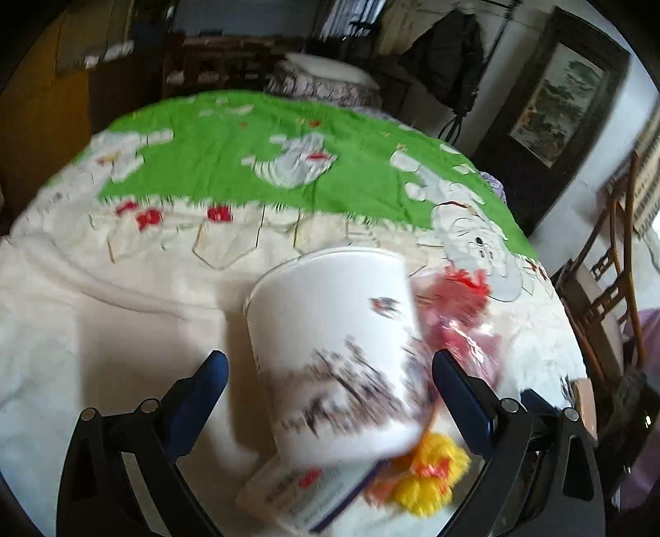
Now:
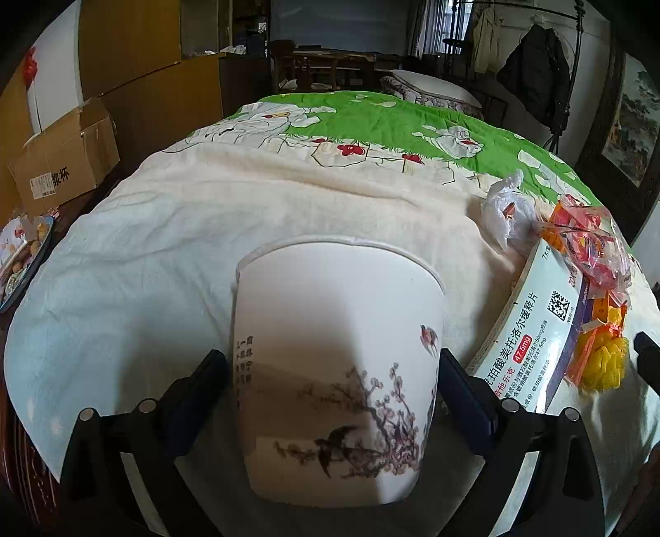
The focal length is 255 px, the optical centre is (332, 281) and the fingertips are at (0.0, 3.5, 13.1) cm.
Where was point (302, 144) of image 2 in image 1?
[104, 221]
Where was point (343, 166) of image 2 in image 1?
[132, 255]
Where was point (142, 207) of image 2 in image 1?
out of view
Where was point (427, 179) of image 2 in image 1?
[216, 256]
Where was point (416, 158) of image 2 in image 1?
[224, 212]
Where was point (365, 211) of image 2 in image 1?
[135, 335]
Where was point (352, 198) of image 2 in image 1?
[125, 317]
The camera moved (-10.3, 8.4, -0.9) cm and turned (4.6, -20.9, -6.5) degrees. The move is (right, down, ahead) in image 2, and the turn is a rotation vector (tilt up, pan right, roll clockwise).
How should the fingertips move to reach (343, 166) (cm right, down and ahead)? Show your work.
In image 1: (132, 255)
Lens distortion: large, but it has little effect on this depth
With the camera's turn undone = (132, 255) rotated by (-4.6, 20.9, 6.5) degrees = (256, 265)
Shift in y = 265 - 166 = 99 px
Pixels from centre = 265 - 281 = -16 px
Depth = (focal length * move down - pixels from centre * move ahead) / shift = (255 * 8.4 - (-16) * (-0.9)) / 99 = (2142 - 14.4) / 99 = 2127.6 / 99 = 21.5 cm
Right of the camera: about 1.0 cm
Down from the camera: about -10.4 cm
From the fingertips = (right, down, depth) - fingertips = (1.0, -10.4, 21.5) - (0.0, 3.5, 13.1) = (1.0, -13.9, 8.4) cm
Would the fingertips close on that exact spot? no
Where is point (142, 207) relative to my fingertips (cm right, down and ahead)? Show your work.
In image 1: out of view, so can't triangulate
Depth by eye: about 16.8 cm
Right of the camera: about -16.4 cm
Down from the camera: about -6.3 cm
From the fingertips = (right, down, depth) - fingertips = (-16.4, -6.3, 16.8) - (0.0, 3.5, 13.1) = (-16.4, -9.8, 3.7) cm
Would the fingertips close on that exact spot? no
